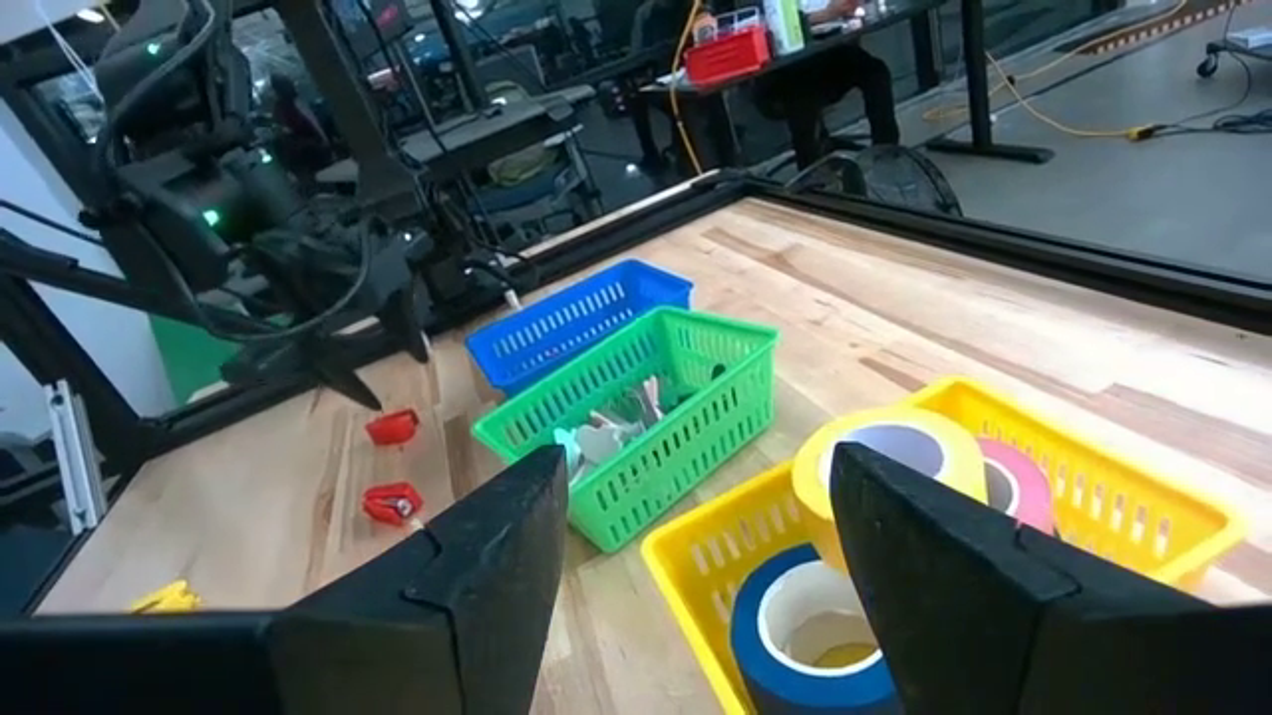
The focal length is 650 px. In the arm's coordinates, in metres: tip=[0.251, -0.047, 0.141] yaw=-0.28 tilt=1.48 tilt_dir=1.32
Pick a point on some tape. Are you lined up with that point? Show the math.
Tape: pixel (801, 636)
Where the gripper would land if lowered straight down: below the picture
Offset right in the picture ≈ 0.001 m
Offset up in the picture ≈ 0.062 m
Picture right, in the arm's axes = (cos(yaw), sin(yaw)) = (cos(-0.28), sin(-0.28)) = (0.961, -0.276)
Picture up, in the arm's axes = (-sin(yaw), cos(yaw)) = (0.276, 0.961)
Move = offset right · picture right + offset up · picture up = 0.001 · (0.961, -0.276) + 0.062 · (0.276, 0.961) = (0.018, 0.059) m
Target = tip + move = (0.251, -0.047) + (0.018, 0.059) = (0.269, 0.012) m
Distance to move = √(0.018² + 0.059²) = 0.062 m
Lined up (within 0.02 m)? 0.062 ≥ 0.02, so no
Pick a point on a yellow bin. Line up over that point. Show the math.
Yellow bin: pixel (1133, 517)
Where the gripper would land if lowered straight down: below the picture
Offset right in the picture ≈ 0.114 m
Offset up in the picture ≈ 0.073 m
Picture right, in the arm's axes = (cos(yaw), sin(yaw)) = (cos(-0.28), sin(-0.28)) = (0.961, -0.276)
Picture up, in the arm's axes = (-sin(yaw), cos(yaw)) = (0.276, 0.961)
Move = offset right · picture right + offset up · picture up = 0.114 · (0.961, -0.276) + 0.073 · (0.276, 0.961) = (0.130, 0.039) m
Target = tip + move = (0.251, -0.047) + (0.130, 0.039) = (0.381, -0.008) m
Distance to move = √(0.130² + 0.039²) = 0.136 m
Lined up already (within 0.02 m)? 0.136 ≥ 0.02, so no
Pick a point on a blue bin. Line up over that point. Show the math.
Blue bin: pixel (527, 344)
Where the gripper would land if lowered straight down: below the picture
Offset right in the picture ≈ -0.151 m
Offset up in the picture ≈ 0.379 m
Picture right, in the arm's axes = (cos(yaw), sin(yaw)) = (cos(-0.28), sin(-0.28)) = (0.961, -0.276)
Picture up, in the arm's axes = (-sin(yaw), cos(yaw)) = (0.276, 0.961)
Move = offset right · picture right + offset up · picture up = -0.151 · (0.961, -0.276) + 0.379 · (0.276, 0.961) = (-0.041, 0.406) m
Target = tip + move = (0.251, -0.047) + (-0.041, 0.406) = (0.210, 0.359) m
Distance to move = √((-0.041)² + 0.406²) = 0.408 m
Lined up already (within 0.02 m)? 0.408 ≥ 0.02, so no
